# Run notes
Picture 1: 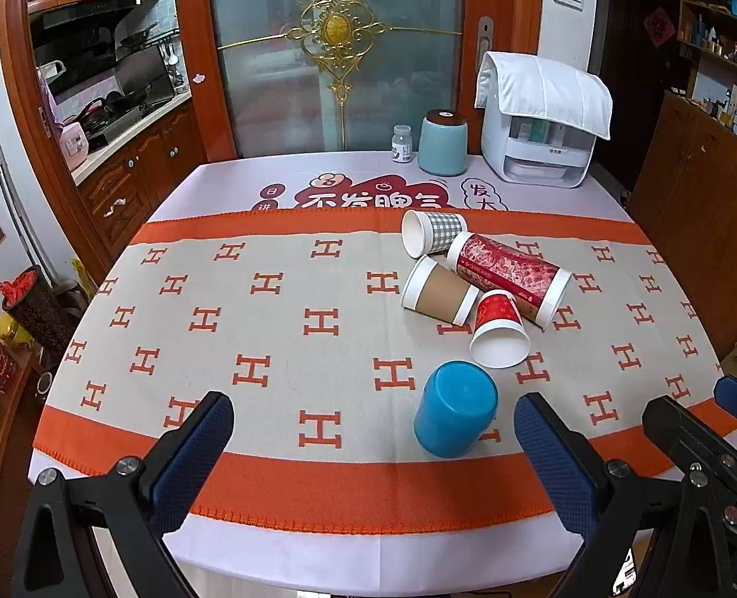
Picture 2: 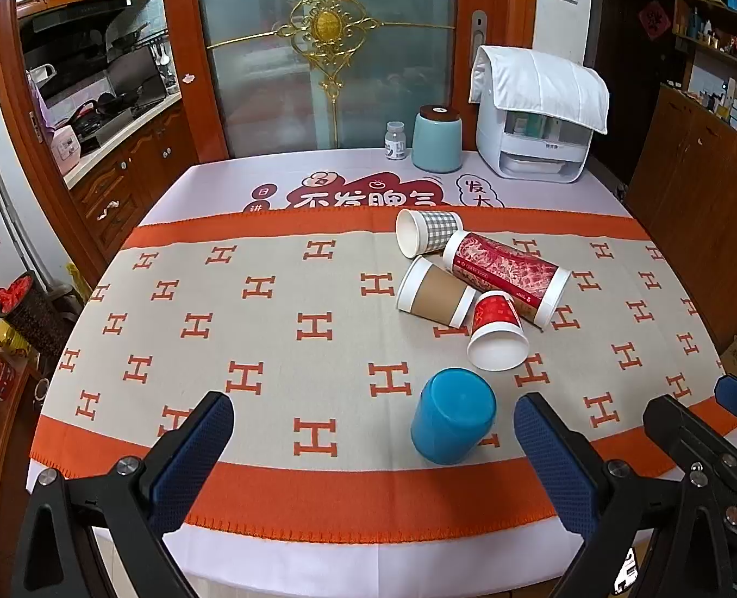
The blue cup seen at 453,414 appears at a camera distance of 9.9 inches.
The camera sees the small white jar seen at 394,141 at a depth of 28.7 inches.
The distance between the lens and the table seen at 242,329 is 17.2 inches.
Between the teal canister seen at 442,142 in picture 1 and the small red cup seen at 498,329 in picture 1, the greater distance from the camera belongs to the teal canister.
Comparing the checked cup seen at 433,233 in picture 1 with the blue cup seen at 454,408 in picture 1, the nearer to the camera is the blue cup.
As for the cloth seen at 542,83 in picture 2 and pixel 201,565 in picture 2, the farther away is the cloth seen at 542,83 in picture 2.
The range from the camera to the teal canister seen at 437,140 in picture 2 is 25.8 inches.
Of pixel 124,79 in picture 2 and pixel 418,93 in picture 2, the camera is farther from pixel 124,79 in picture 2.
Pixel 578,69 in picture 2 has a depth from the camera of 19.9 inches.
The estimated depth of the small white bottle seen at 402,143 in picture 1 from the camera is 29.3 inches.
